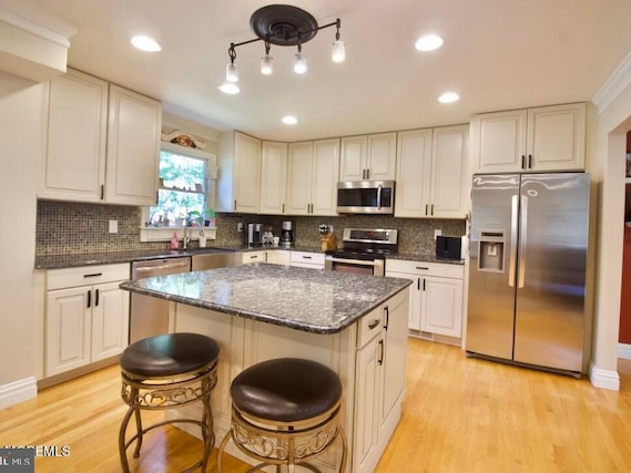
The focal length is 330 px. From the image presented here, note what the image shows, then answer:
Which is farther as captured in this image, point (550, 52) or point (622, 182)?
point (622, 182)

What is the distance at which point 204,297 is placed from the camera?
148 cm

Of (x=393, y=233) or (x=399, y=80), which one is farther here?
(x=393, y=233)

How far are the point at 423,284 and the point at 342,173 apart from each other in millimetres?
1727

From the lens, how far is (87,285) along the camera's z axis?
2.47 meters

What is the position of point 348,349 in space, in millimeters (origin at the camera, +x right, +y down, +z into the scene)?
(138, 472, 1389)

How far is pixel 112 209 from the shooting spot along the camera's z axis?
3.12 meters

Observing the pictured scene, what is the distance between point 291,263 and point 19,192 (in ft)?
9.20

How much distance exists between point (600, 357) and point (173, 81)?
4.12 metres

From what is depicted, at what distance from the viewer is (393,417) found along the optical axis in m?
1.97

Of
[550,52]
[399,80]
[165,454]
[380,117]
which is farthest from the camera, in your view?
[380,117]

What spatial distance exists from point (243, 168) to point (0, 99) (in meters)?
2.46

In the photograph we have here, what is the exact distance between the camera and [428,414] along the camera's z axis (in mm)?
2186

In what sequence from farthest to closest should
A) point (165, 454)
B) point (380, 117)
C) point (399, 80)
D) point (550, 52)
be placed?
point (380, 117) → point (399, 80) → point (550, 52) → point (165, 454)

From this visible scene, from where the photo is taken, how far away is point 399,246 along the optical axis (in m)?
4.21

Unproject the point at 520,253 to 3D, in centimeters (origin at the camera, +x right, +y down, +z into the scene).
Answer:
(177, 14, 289)

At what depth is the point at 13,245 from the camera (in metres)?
2.12

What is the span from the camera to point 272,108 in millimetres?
3288

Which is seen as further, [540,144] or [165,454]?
[540,144]

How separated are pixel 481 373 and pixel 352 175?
2.57 meters

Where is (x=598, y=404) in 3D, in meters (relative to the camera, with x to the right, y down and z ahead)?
(2.01, 1.20, 2.38)

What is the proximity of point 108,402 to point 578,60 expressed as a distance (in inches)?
151

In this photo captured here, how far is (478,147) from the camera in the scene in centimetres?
326
